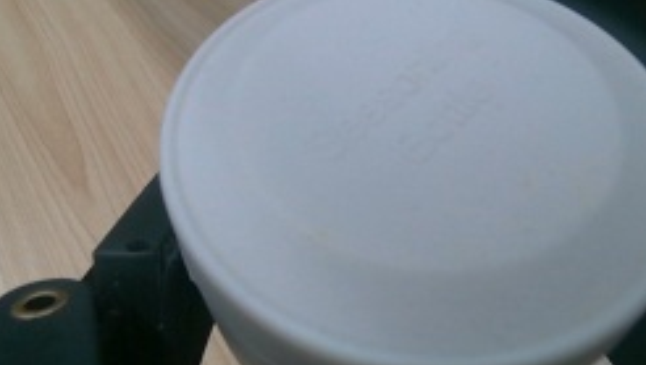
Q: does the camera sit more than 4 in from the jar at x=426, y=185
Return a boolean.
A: false
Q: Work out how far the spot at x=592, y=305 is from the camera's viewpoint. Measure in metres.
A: approx. 0.058 m
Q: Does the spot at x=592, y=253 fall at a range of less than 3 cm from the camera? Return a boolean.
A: false
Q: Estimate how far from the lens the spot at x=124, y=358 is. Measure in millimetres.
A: approx. 75 mm
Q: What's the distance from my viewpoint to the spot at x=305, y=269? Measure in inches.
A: approx. 2.4 in
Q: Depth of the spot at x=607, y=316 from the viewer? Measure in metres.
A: approx. 0.057 m
